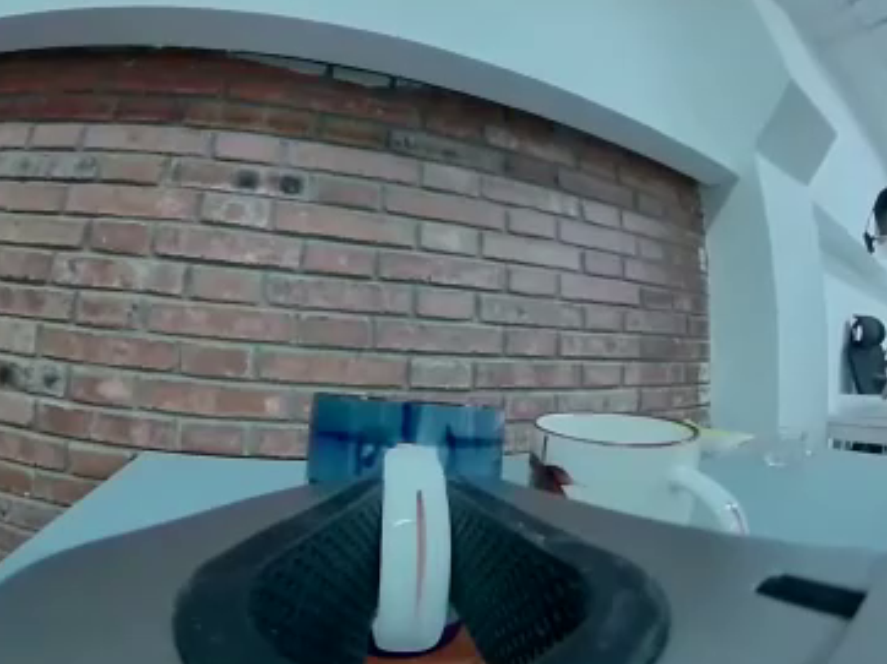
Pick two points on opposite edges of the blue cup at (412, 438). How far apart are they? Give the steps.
True span: about 6.4 cm
Edges: (312, 438), (503, 438)
Apparent span = 503 - 312 = 191 px
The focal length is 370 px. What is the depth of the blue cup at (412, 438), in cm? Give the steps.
Distance from the camera = focal length * true span / apparent span = 370 * 6.4 / 191 = 12.4 cm
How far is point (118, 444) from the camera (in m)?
0.451
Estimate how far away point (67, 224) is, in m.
0.459
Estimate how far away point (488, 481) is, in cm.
10.0
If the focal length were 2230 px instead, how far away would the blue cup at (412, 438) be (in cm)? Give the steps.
Distance from the camera = focal length * true span / apparent span = 2230 * 6.4 / 191 = 74.7 cm
